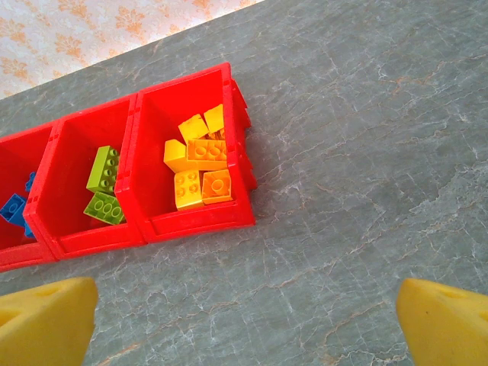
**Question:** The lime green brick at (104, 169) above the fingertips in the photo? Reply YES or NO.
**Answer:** YES

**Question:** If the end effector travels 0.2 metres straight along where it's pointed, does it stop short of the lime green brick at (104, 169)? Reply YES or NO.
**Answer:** YES

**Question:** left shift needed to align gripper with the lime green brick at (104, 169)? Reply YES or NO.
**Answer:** YES

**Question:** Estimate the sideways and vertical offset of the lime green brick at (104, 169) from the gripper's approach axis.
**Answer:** left: 0.186 metres and down: 0.083 metres

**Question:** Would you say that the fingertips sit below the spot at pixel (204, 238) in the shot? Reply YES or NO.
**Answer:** YES

